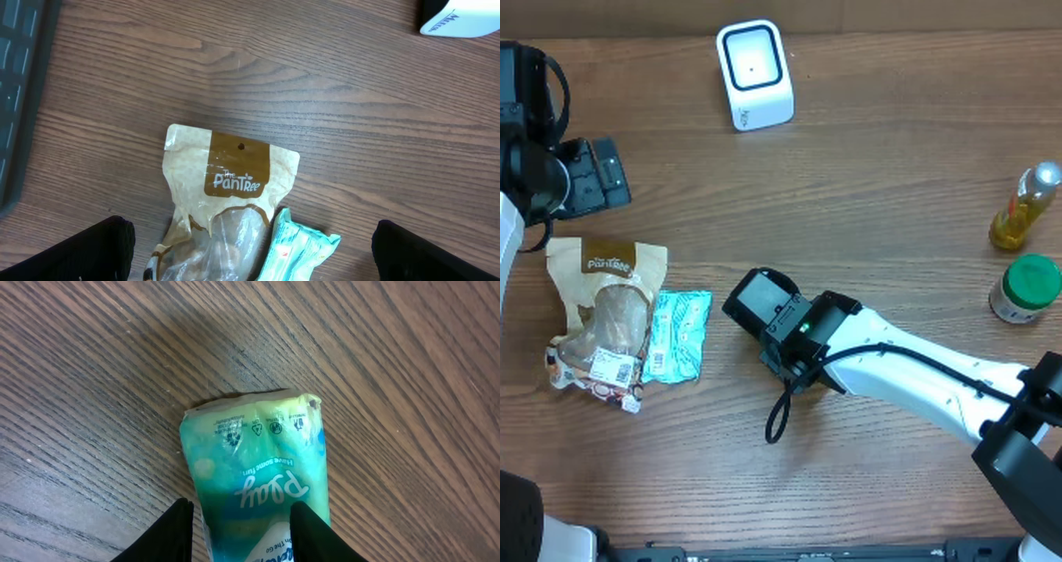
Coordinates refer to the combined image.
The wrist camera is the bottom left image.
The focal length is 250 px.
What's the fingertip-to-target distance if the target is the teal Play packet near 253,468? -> 1.8 centimeters
